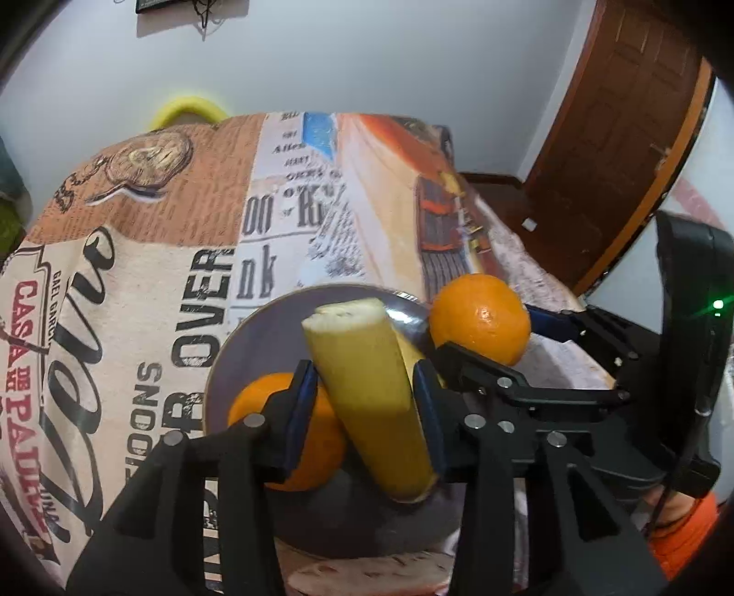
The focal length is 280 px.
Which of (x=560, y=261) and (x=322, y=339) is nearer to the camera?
(x=322, y=339)

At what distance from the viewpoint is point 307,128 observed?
346mm

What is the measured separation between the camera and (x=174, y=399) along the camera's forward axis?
0.482ft

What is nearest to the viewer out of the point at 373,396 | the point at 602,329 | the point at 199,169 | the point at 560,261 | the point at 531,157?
the point at 373,396

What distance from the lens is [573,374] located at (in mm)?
211

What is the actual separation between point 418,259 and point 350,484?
200 mm

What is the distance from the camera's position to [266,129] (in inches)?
13.50

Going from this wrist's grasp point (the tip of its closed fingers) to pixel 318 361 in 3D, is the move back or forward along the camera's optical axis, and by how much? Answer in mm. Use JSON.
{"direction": "back", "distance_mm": 24}

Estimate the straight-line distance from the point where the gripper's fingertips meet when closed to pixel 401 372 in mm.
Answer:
27

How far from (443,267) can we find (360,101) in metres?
1.10

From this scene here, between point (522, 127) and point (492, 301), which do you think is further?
point (522, 127)

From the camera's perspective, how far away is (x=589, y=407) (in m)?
0.09

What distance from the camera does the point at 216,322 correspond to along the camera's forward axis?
19.3cm

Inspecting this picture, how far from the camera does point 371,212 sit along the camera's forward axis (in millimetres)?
283

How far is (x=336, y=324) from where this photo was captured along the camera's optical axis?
4.01 inches

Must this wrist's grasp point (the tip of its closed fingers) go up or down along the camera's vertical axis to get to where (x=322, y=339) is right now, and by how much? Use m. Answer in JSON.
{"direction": "up", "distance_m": 0.019}

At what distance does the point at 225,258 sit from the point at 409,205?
0.643 feet

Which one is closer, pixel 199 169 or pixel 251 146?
pixel 199 169

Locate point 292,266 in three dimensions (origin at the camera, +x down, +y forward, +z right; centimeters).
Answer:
(-2.5, 23.8, -6.5)

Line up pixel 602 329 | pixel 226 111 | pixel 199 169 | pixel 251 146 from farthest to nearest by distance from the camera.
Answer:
pixel 226 111
pixel 251 146
pixel 199 169
pixel 602 329

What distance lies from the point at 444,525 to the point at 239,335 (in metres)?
0.17

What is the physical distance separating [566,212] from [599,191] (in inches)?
12.37

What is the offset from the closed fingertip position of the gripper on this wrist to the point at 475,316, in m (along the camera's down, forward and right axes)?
(-0.024, 0.015, 0.059)

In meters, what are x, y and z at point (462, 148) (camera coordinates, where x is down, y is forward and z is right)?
(-0.865, 1.435, 0.558)

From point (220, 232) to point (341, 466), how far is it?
0.765 ft

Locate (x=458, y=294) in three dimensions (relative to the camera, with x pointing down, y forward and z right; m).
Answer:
(-0.001, 0.156, 0.052)

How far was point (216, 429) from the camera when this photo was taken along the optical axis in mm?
128
